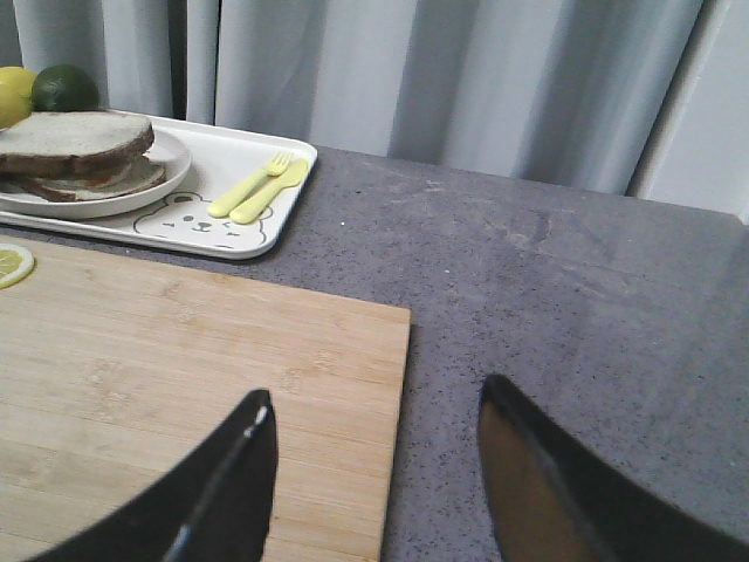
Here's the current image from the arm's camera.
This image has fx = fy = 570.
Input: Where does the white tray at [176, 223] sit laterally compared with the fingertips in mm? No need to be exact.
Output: 181 mm to the left
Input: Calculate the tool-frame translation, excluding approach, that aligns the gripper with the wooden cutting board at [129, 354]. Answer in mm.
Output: 153 mm to the left, 104 mm down
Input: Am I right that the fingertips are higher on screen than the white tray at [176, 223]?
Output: no
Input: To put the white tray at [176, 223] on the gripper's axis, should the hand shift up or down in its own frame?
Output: down
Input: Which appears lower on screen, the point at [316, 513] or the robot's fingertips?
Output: the point at [316, 513]
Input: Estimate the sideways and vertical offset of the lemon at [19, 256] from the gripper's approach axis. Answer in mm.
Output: 258 mm to the left, 69 mm down
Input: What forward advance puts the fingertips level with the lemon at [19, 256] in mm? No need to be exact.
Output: 295 mm
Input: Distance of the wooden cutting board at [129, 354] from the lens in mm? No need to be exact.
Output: 357 mm
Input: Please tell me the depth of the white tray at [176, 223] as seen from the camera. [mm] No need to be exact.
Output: 519 mm
